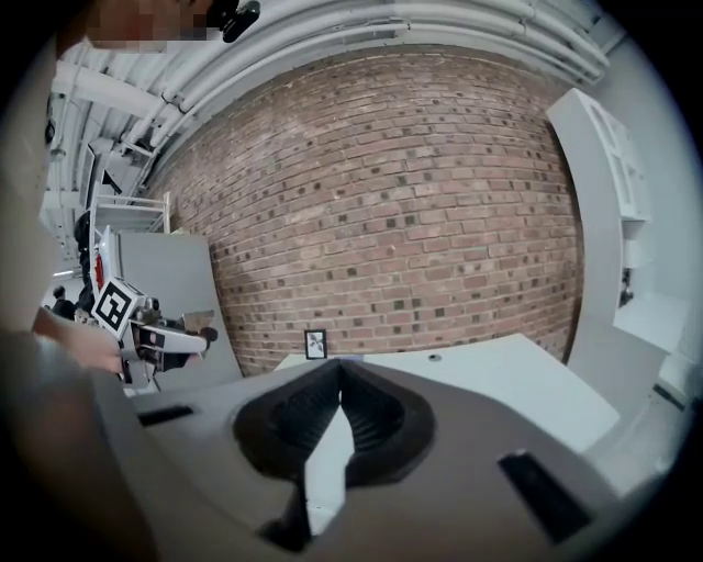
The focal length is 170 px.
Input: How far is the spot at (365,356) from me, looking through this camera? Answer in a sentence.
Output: The camera's distance to the spot at (365,356) comes out to 749 mm.
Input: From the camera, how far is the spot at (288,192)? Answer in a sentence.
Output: From the viewpoint of this photo, the spot at (288,192) is 721 mm away.
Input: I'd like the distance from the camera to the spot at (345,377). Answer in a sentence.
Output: The camera is separated from the spot at (345,377) by 99 mm.
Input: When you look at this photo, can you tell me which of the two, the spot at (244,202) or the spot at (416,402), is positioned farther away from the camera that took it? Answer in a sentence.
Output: For the spot at (244,202) versus the spot at (416,402), the deeper object is the spot at (244,202).
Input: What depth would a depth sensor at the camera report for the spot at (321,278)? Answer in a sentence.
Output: From where the picture was taken, the spot at (321,278) is about 755 mm away.
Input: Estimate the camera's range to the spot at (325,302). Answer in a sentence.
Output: The range from the camera to the spot at (325,302) is 769 mm.
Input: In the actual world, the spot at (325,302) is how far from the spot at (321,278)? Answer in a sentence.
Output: The 3D distance between the spot at (325,302) and the spot at (321,278) comes to 115 mm.
